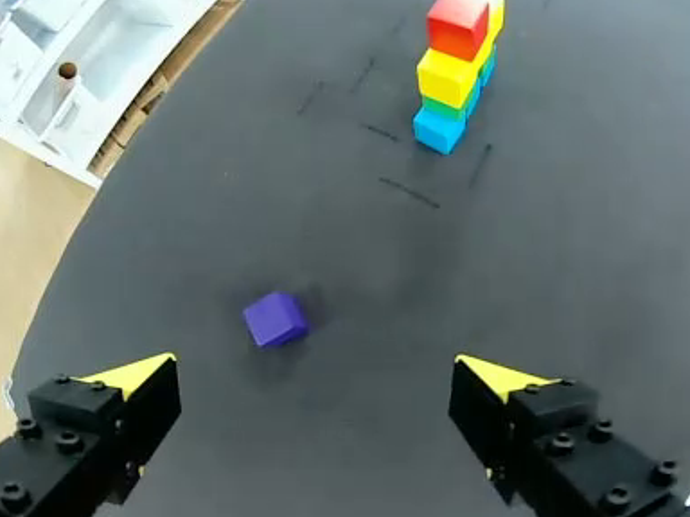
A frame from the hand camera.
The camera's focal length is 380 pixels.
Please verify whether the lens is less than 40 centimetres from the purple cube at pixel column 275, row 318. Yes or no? Yes.
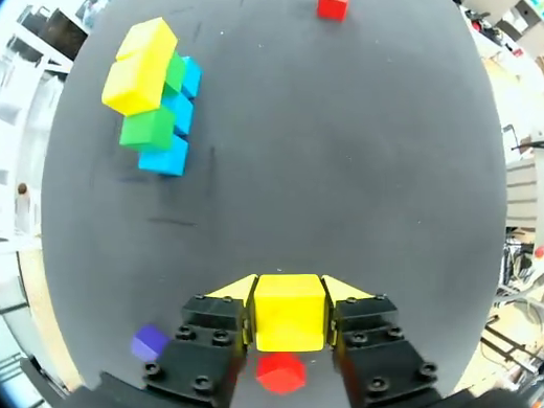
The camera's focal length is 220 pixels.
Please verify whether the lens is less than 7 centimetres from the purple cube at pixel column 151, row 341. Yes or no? No.
